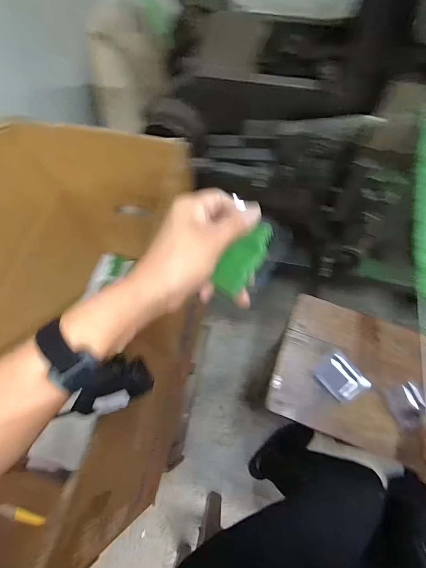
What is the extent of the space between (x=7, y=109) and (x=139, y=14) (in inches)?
17.23

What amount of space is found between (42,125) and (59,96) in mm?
594

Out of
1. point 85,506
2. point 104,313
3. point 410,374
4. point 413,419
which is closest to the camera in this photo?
point 104,313

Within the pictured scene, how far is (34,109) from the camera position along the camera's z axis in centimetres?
98.3

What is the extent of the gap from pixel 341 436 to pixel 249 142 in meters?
0.587

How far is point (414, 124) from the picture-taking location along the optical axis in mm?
510

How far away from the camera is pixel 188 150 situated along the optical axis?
66.5 cm

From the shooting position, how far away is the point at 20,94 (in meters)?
0.930

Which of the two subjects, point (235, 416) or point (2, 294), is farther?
point (235, 416)

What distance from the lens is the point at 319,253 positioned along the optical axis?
0.885 m

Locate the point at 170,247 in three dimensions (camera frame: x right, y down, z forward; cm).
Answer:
(-3.2, -2.5, 24.1)

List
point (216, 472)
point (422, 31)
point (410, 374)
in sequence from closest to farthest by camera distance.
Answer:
1. point (422, 31)
2. point (410, 374)
3. point (216, 472)

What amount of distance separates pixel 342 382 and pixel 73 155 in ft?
2.175

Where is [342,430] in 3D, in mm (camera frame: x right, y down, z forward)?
(240, 273, 529)

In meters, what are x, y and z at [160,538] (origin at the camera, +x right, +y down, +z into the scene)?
(-0.155, 0.770, 0.835)

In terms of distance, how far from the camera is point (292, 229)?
94.7 centimetres

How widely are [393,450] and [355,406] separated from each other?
3.74 inches

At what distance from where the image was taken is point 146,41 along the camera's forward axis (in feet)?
3.147

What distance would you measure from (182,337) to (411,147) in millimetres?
520

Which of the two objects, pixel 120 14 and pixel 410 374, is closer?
pixel 410 374

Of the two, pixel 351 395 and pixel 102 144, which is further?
pixel 102 144

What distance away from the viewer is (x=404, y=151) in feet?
1.753

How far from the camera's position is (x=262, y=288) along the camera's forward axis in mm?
1043
